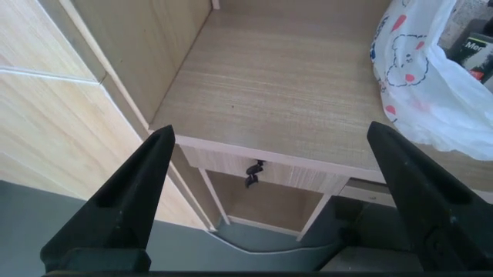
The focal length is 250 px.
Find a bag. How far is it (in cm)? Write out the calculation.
Position in the image: (437, 101)
Edge pixels: (377, 80), (476, 80)
Apparent size = 476 - 377 = 99 px
Real size ~ 12.2 cm
Depth = focal length * real size / apparent size = 250 * 12.2 / 99 = 30.8 cm
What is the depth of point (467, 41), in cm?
33.8
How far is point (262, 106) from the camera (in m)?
0.402
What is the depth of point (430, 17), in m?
0.296
